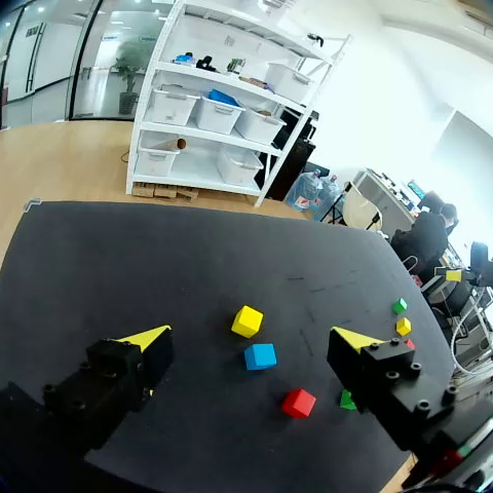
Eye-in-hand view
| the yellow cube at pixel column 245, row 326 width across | 1.4 inches. |
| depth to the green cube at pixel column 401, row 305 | 18.7 inches. |
